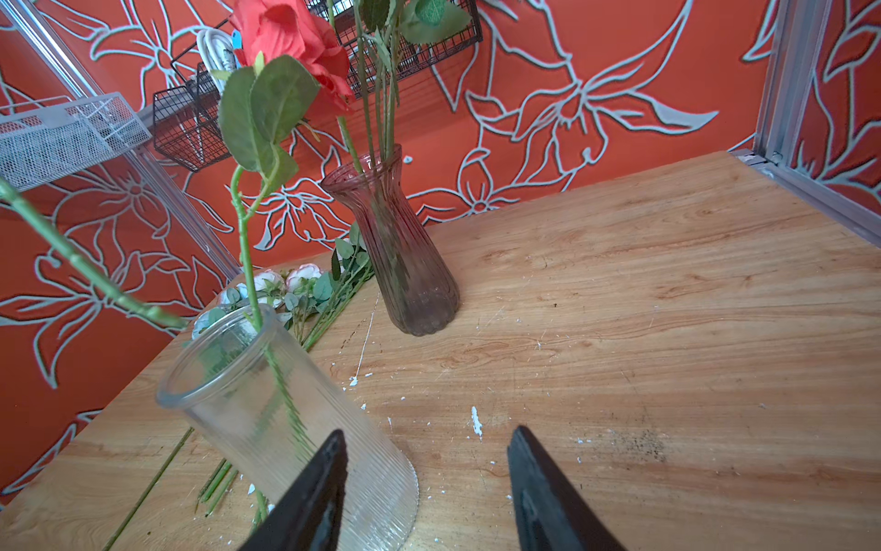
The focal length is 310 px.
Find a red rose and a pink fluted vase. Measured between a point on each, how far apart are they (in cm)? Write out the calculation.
Red rose: pixel (280, 29), depth ~ 17.5 cm
Pink fluted vase: pixel (417, 283), depth ~ 38.7 cm
Difference across the image ~ 16.2 cm
Depth difference = 38.7 - 17.5 = 21.2 cm
Distance = sqrt(difference across the image**2 + depth difference**2) = sqrt(16.2**2 + 21.2**2) = 26.7 cm
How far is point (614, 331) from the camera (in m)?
0.32
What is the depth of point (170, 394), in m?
0.16
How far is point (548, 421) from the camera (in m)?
0.28
